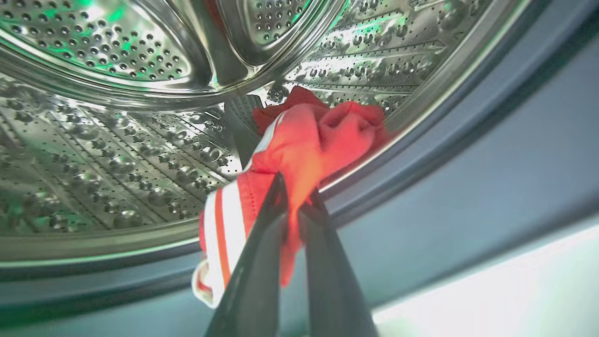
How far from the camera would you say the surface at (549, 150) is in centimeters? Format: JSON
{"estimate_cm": 10.6}
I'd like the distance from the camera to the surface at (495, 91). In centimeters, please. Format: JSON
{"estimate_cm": 13.1}
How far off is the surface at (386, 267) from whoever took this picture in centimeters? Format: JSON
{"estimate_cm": 15.3}
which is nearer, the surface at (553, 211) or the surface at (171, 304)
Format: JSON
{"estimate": "surface at (553, 211)"}
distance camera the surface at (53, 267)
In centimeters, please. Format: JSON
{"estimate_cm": 12.6}
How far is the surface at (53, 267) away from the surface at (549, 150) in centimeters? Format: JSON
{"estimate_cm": 27.4}
